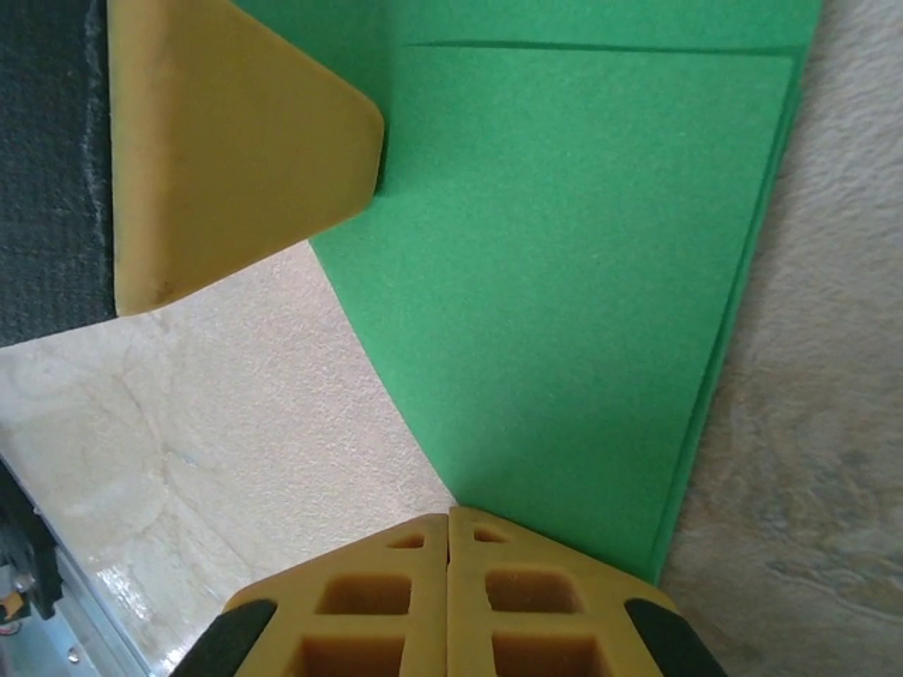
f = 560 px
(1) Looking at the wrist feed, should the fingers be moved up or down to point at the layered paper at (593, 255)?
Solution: Up
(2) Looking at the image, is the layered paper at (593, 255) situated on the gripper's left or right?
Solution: Right
